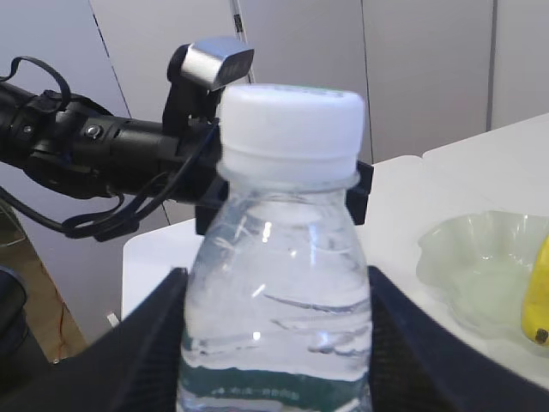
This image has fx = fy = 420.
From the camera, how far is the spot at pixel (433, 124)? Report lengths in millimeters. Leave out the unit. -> 1562
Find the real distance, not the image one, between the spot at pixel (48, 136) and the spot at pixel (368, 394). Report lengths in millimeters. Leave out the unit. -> 337
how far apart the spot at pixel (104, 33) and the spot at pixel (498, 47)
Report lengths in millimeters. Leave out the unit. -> 1276
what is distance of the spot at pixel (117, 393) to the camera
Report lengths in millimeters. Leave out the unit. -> 63
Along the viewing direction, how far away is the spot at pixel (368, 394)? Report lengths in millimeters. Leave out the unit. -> 97
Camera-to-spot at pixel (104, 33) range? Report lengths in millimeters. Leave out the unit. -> 1212
